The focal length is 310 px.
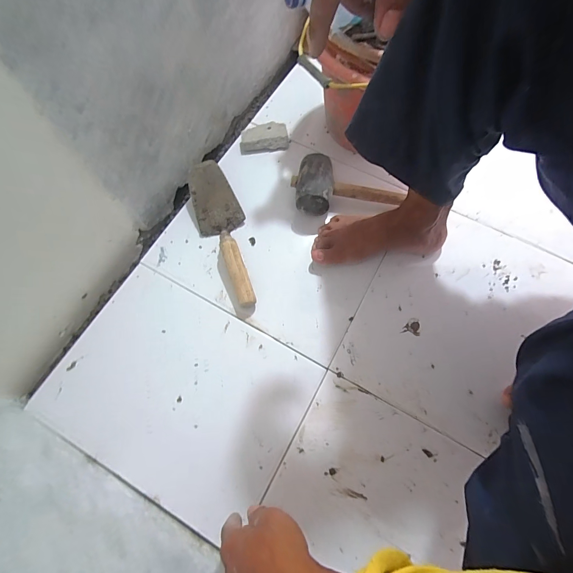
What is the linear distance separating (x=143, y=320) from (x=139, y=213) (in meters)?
0.203

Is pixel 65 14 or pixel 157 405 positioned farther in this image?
pixel 157 405

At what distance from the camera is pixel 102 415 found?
491 millimetres

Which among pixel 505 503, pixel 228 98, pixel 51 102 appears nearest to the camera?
pixel 505 503

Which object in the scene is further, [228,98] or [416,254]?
[228,98]

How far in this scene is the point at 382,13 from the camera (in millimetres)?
214

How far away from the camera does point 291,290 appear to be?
56.9 cm

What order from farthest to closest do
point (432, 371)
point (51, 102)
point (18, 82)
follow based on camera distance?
1. point (432, 371)
2. point (51, 102)
3. point (18, 82)

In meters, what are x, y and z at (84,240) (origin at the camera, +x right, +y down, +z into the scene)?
(-0.336, -0.076, 0.512)

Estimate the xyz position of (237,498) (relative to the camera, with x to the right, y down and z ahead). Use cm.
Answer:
(-7.2, 31.3, 45.3)

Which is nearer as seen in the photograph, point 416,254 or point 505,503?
point 505,503

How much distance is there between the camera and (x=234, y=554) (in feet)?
0.941

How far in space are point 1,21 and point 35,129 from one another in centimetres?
10.3

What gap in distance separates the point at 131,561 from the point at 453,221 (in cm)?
71.3

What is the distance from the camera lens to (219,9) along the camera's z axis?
528 mm

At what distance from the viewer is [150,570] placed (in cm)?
33.2

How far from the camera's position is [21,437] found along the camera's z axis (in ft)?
1.409

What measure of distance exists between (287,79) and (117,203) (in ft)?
1.723

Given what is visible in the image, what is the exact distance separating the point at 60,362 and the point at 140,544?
317mm

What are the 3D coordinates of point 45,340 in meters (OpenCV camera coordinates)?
(-0.411, 0.092, 0.525)

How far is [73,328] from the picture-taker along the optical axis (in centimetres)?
55.6

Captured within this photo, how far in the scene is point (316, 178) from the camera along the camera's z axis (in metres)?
0.563

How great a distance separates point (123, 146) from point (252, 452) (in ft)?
1.692
